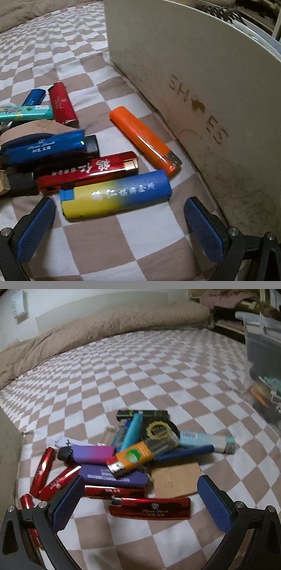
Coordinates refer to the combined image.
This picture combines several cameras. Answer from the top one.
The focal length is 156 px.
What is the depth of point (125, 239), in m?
0.097
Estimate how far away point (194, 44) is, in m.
0.069
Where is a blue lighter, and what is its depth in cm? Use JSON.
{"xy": [44, 146], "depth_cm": 11.2}
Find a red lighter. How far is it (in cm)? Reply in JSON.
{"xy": [88, 171], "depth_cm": 11.2}
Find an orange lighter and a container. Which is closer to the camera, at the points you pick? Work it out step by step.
Orange lighter: pixel (142, 139), depth ~ 13.1 cm
Container: pixel (208, 82), depth ~ 7.6 cm
Depths: 7.6 < 13.1
Closer to the camera: container
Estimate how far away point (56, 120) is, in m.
0.145
